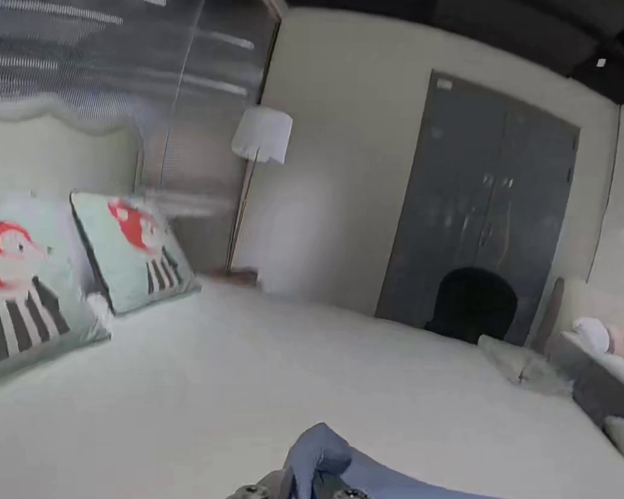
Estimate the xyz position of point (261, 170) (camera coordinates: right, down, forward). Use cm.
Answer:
(-43.6, -71.4, 299.5)

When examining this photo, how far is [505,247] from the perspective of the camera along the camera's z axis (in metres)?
2.713

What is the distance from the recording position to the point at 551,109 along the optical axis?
2517mm

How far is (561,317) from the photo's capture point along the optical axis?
2.412 m

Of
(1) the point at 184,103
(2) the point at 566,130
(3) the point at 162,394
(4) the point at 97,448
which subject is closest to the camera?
(4) the point at 97,448

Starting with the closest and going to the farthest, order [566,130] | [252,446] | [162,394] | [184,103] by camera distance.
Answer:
[252,446]
[162,394]
[184,103]
[566,130]

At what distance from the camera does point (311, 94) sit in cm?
289.0

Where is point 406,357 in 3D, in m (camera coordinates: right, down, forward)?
(0.293, 0.325, 0.988)

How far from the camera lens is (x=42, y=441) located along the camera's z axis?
1.132 ft

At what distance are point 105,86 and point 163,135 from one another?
539mm

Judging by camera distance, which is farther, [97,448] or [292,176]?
[292,176]

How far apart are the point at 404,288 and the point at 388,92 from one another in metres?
1.721

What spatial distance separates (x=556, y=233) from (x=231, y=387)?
10.190 ft

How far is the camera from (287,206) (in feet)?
9.773

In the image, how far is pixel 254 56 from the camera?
2.627 meters

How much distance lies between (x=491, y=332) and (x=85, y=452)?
1990 millimetres

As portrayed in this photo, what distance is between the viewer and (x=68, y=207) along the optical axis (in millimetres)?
895

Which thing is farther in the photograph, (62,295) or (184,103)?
(184,103)

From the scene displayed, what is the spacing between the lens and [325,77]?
286.3cm

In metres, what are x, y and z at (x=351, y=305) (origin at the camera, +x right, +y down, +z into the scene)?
(0.347, 0.485, 2.960)

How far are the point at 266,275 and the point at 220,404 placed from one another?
2496 mm

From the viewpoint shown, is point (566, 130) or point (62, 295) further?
point (566, 130)

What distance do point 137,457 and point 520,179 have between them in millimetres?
3200
